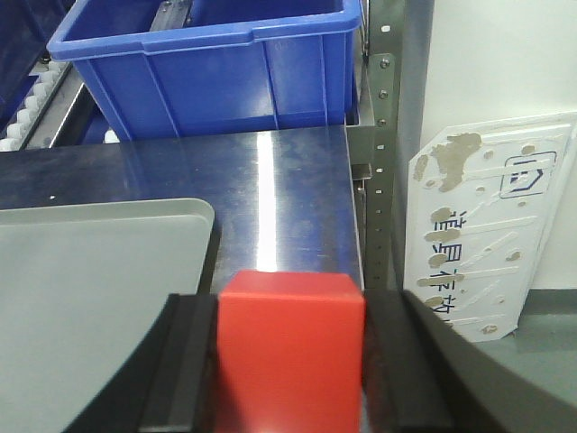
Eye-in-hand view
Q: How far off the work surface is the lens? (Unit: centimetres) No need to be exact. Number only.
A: 31
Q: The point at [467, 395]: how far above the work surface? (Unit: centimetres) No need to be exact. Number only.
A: 23
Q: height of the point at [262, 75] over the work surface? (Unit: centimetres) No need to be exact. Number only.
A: 8
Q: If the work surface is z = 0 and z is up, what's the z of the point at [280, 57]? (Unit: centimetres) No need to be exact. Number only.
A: 10
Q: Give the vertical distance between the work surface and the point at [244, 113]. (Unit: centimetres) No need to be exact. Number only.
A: 3
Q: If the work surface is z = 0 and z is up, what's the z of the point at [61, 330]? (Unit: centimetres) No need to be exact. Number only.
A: 0
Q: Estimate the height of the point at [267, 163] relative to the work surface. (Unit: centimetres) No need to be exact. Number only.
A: 0
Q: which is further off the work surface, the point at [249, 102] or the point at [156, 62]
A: point at [156, 62]
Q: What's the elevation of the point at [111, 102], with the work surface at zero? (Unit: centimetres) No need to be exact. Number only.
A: 7
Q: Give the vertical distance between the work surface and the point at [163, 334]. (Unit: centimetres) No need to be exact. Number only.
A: 23
